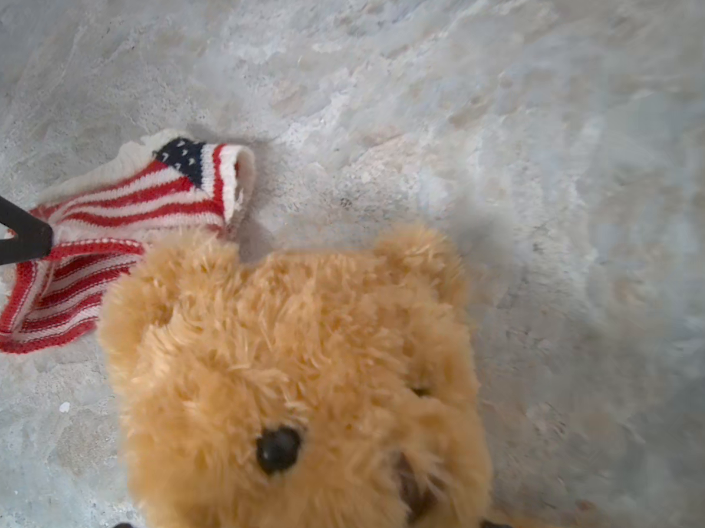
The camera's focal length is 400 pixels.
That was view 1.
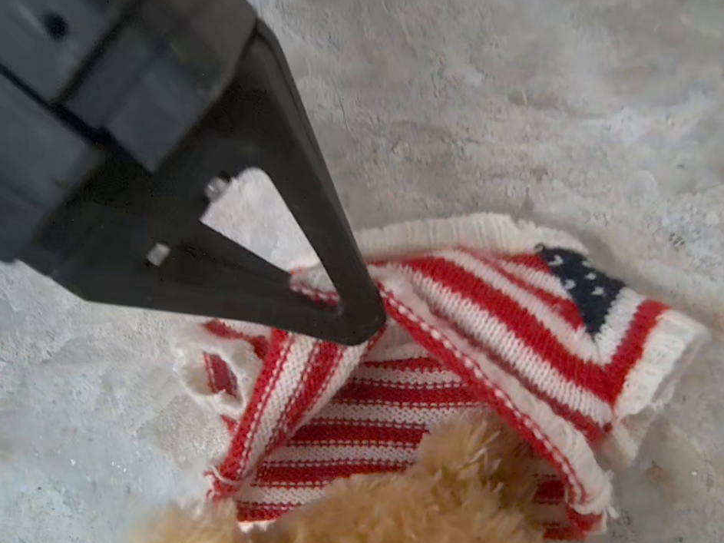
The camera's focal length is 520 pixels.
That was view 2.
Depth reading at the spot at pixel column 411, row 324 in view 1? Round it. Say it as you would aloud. Five inches.
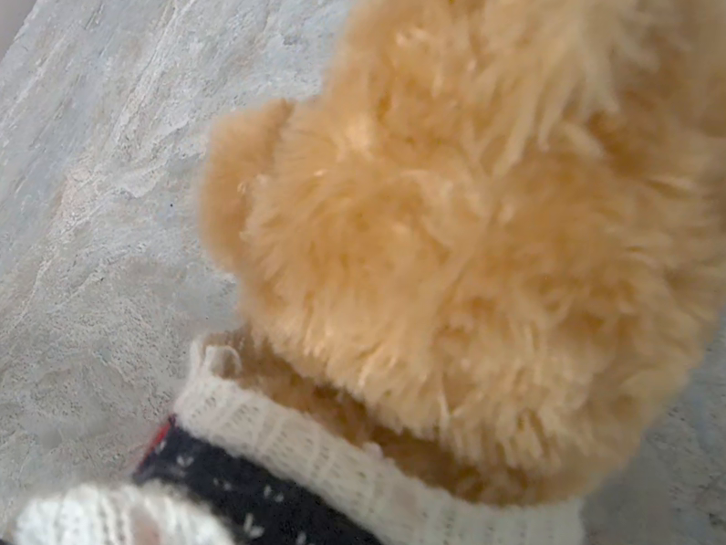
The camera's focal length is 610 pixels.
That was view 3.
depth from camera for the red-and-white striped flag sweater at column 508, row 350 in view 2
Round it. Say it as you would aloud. Six inches.
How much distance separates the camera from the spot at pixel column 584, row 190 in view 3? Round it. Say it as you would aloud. Four inches.
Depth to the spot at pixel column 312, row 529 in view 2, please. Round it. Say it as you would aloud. Five inches.
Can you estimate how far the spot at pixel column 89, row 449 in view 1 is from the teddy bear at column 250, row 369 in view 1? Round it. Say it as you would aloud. Eight inches.
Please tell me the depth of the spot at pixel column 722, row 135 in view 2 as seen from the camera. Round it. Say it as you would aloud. Eight inches.
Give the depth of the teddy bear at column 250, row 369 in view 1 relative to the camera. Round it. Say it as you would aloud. Four inches.
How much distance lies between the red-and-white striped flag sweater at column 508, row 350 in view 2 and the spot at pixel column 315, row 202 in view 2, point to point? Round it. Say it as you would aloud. Three inches.
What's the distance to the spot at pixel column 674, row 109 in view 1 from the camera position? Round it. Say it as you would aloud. Seven inches.
